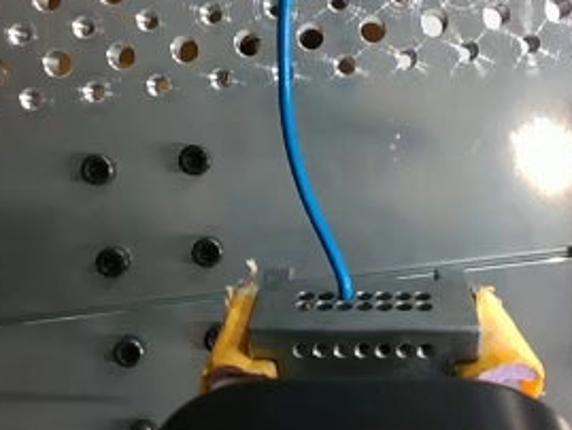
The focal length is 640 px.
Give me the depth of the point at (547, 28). 20.1 cm
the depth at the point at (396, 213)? 21.1 cm
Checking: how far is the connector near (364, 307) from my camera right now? 11.8 cm
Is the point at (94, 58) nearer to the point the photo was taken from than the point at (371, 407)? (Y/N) N
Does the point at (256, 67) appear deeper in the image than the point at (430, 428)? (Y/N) Y
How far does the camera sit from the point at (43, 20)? 21.1 cm
